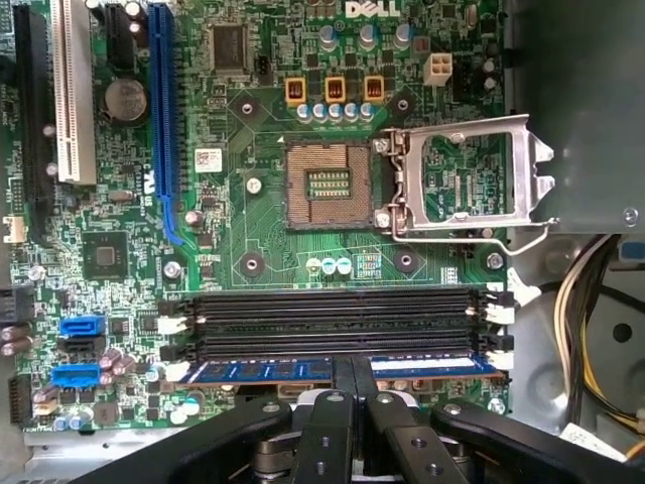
Could you work out how the ram at (263, 372) must move to reach the processor socket at (323, 184), in terms of the camera's left/right, up/down and forward/back?
26 mm to the right; 86 mm up; 17 mm forward
What should the robot do to move the green motherboard at (253, 243) to where the processor socket at (323, 184) is? Give the distances along the camera's left/right, up/down and forward/back.
34 mm to the right; 29 mm up; 2 mm back
Is the processor socket wider than 20 mm in width? Return a boolean.
true
